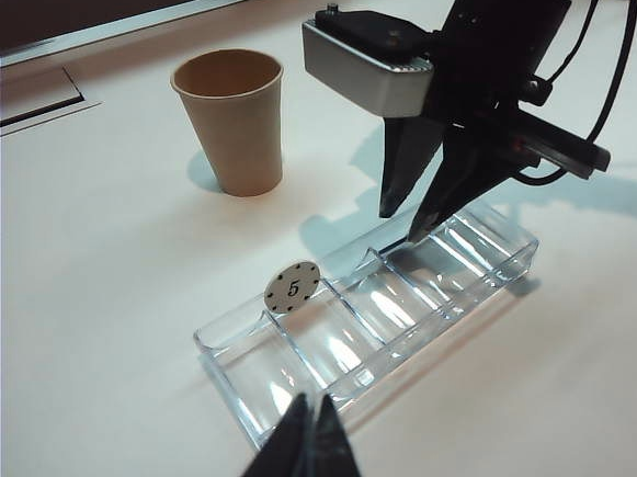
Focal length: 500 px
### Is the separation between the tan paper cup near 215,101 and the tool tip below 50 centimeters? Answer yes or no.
Yes

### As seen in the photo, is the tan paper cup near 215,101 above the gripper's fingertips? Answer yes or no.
Yes

